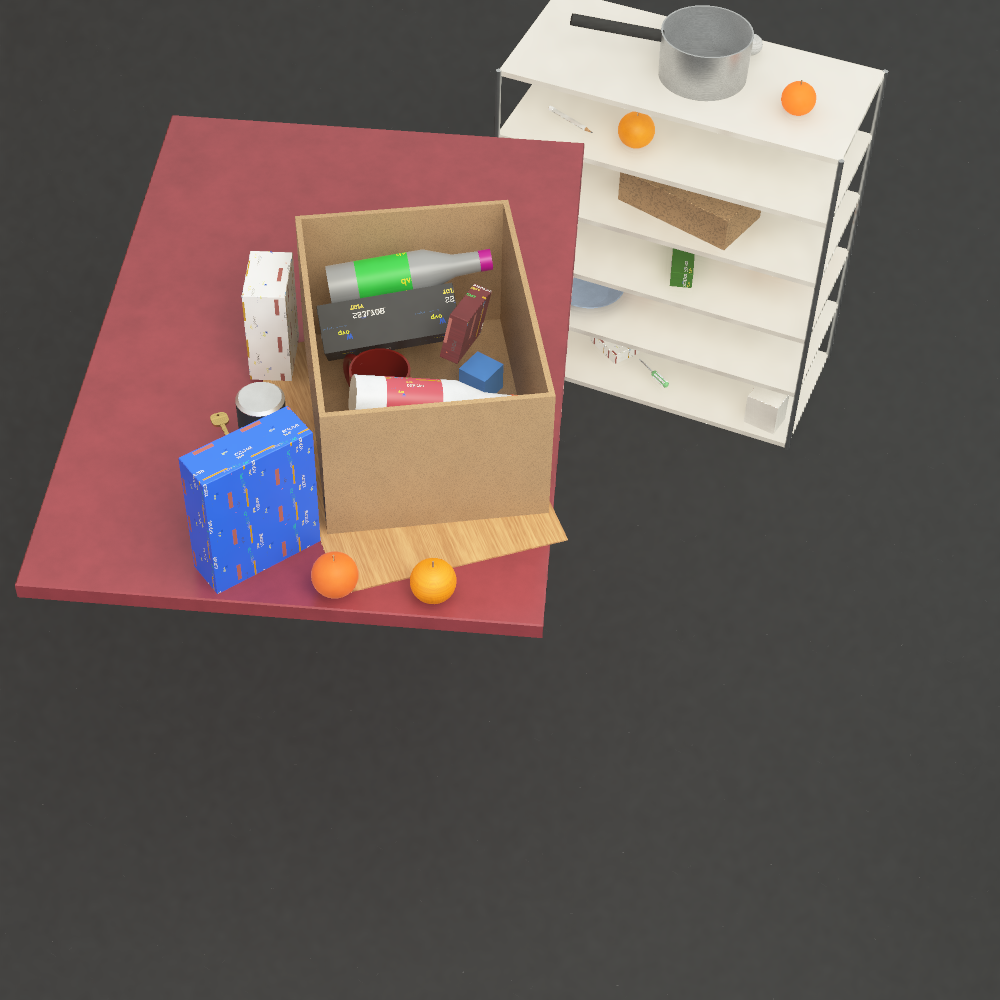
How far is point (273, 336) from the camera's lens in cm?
267.6

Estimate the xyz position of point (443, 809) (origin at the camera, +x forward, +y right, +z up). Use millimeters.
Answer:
(3302, -98, -537)

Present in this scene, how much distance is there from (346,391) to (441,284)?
0.22m

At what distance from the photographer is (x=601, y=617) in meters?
3.60

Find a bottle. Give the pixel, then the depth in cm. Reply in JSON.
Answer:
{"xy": [401, 272], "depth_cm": 264.0}

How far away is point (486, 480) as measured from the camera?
8.236ft

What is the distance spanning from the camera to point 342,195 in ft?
9.96

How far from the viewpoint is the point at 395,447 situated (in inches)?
96.03

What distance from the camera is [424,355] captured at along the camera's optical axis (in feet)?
9.11

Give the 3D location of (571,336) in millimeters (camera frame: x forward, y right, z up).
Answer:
(4116, 155, 354)

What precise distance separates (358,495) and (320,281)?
1.292 ft

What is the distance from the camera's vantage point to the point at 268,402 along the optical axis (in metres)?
2.54

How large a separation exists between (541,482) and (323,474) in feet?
0.96

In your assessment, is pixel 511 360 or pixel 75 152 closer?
pixel 511 360

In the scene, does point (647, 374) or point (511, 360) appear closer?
point (511, 360)

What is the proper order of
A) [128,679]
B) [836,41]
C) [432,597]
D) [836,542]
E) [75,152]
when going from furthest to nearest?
[836,41] → [75,152] → [836,542] → [128,679] → [432,597]

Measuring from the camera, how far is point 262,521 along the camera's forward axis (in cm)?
243.3

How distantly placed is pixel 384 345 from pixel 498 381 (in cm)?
18.1
